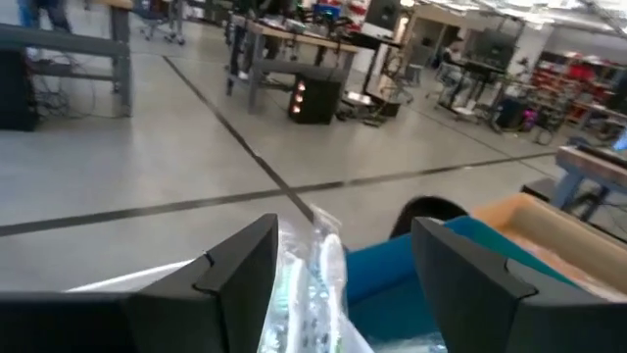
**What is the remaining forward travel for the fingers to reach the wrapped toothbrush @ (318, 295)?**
Around 3.6 centimeters to go.

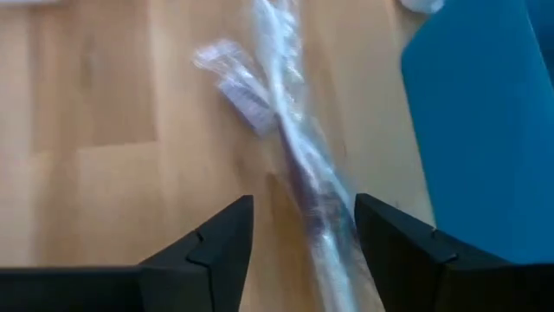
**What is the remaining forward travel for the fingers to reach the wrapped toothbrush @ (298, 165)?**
Around 2.5 centimeters to go.

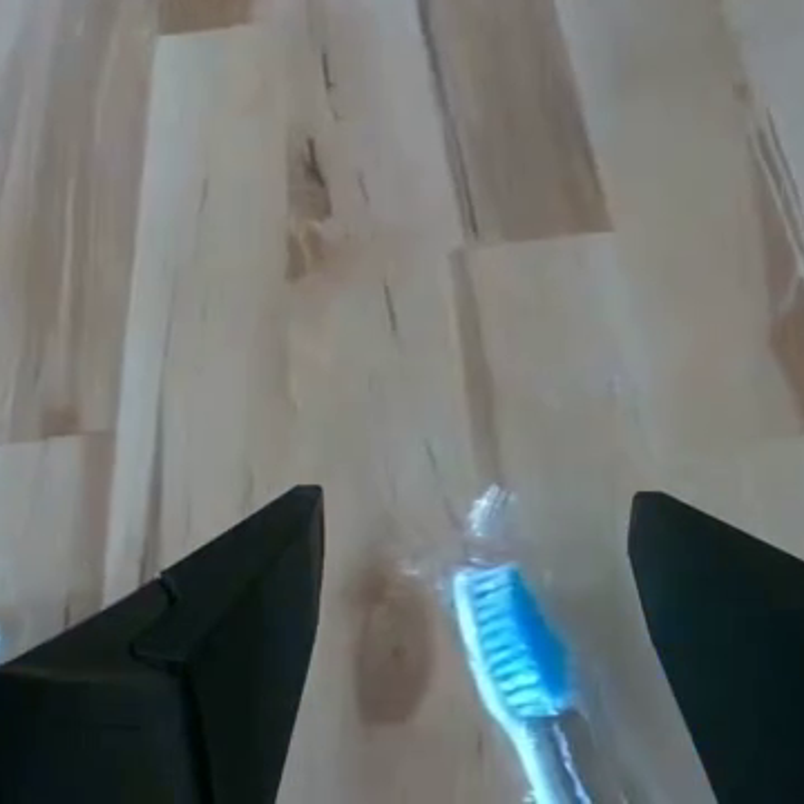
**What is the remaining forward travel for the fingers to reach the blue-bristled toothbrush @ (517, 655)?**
Around 1.8 centimeters to go.

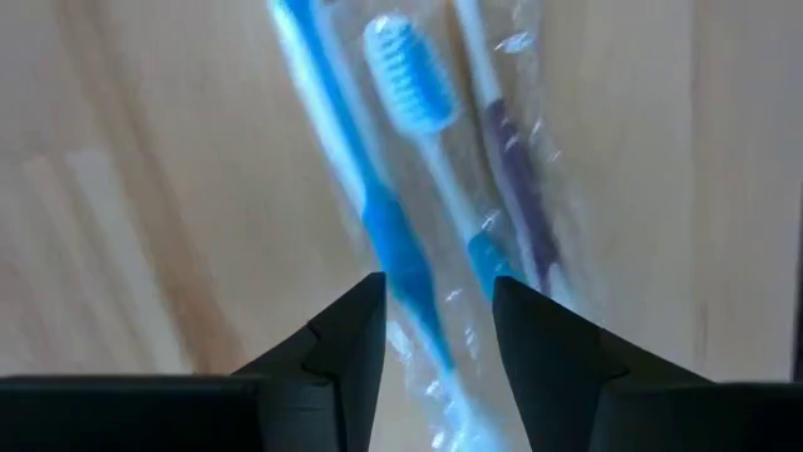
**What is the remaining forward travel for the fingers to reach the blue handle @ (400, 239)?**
Around 1.4 centimeters to go.

